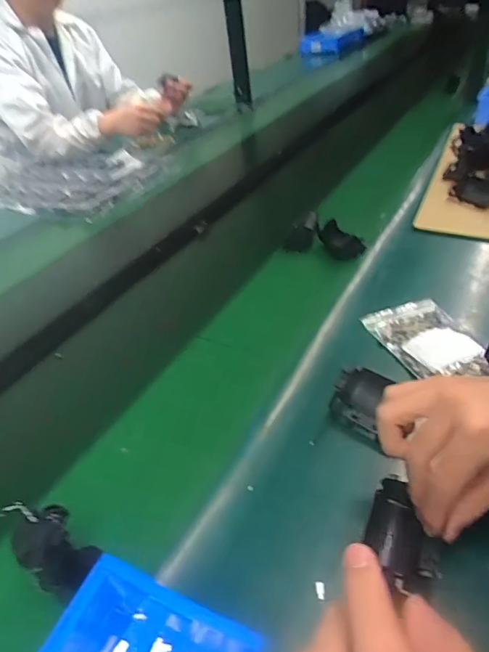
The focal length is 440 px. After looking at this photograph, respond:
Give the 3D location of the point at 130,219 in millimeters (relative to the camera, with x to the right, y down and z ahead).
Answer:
(-233, -217, 898)

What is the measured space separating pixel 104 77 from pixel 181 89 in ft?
1.05

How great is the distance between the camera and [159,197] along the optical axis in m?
0.95

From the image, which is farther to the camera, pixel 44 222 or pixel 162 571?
pixel 44 222

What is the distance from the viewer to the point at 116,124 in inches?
44.79

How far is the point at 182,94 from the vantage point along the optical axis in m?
1.22

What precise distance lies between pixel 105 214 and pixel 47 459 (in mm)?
508

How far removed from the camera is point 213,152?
1.41 m

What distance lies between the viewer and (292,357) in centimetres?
52.9

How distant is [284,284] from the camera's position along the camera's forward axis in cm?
61.0

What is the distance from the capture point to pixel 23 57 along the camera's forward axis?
45.97 inches

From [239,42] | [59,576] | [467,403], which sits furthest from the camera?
[239,42]

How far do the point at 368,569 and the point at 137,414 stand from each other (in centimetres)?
32.7

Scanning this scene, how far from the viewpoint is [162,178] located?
984mm

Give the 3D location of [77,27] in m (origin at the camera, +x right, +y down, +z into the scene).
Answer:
(-0.475, -0.853, 1.256)

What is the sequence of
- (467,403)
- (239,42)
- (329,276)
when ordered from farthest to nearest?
1. (239,42)
2. (329,276)
3. (467,403)

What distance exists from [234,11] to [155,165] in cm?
63.3

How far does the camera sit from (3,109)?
115.0 centimetres

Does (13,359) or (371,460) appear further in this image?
(13,359)

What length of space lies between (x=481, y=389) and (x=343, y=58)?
89.72 inches

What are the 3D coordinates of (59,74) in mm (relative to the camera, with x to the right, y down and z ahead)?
(-540, -733, 1282)

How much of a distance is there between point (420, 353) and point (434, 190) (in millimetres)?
438
